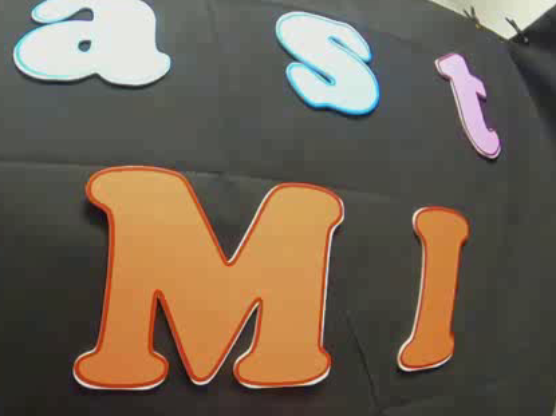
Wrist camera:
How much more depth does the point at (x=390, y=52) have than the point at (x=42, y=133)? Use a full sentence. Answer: The distance from the camera to the point at (x=390, y=52) minus the distance to the point at (x=42, y=133) comes out to 35.7 cm.
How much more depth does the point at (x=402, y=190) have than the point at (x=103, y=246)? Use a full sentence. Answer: The distance from the camera to the point at (x=402, y=190) minus the distance to the point at (x=103, y=246) comes out to 24.8 cm.
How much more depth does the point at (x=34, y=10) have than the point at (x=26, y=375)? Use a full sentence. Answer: The distance from the camera to the point at (x=34, y=10) minus the distance to the point at (x=26, y=375) comes out to 14.2 cm.
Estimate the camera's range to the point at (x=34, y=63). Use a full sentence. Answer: Measured from the camera, the point at (x=34, y=63) is 54.2 cm away.
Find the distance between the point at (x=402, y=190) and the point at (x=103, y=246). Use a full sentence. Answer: A straight line from the point at (x=402, y=190) to the point at (x=103, y=246) would be 52.2 cm long.
